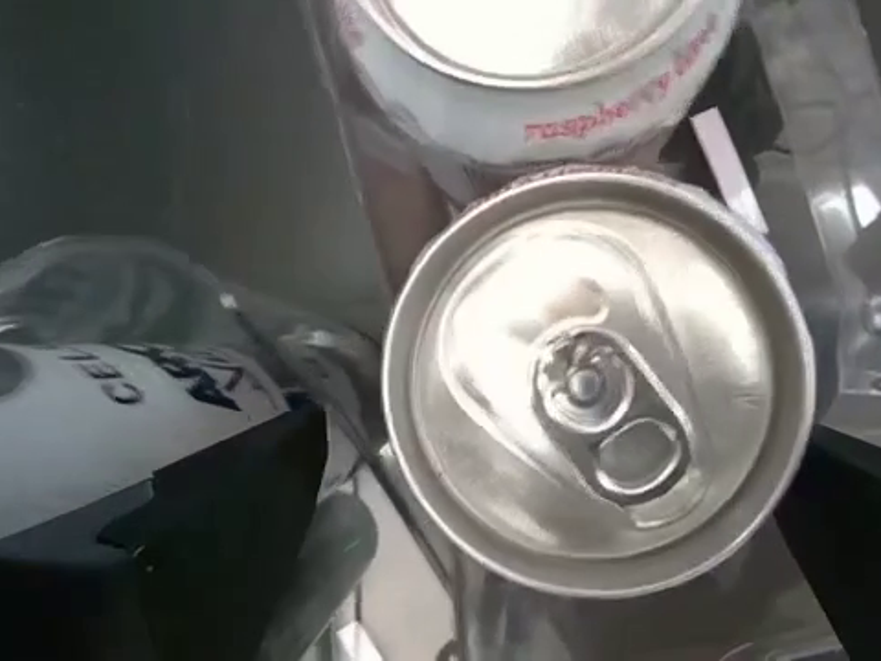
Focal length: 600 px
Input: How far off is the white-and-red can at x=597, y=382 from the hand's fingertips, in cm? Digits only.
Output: 2.3
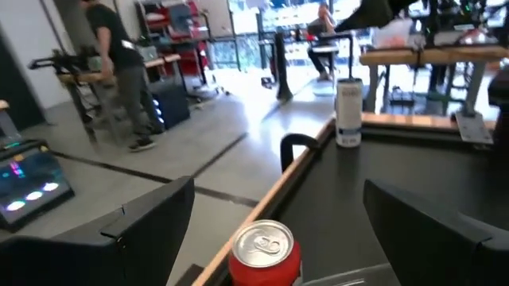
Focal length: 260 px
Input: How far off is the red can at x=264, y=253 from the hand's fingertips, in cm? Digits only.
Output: 13.1
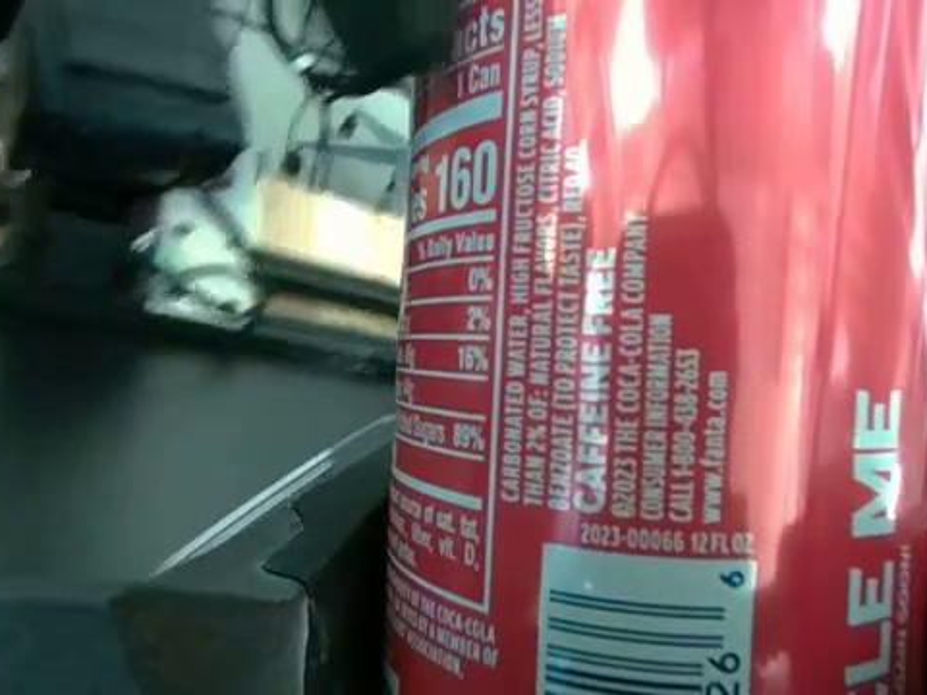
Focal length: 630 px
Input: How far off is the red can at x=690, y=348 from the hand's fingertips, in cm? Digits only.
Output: 5.6
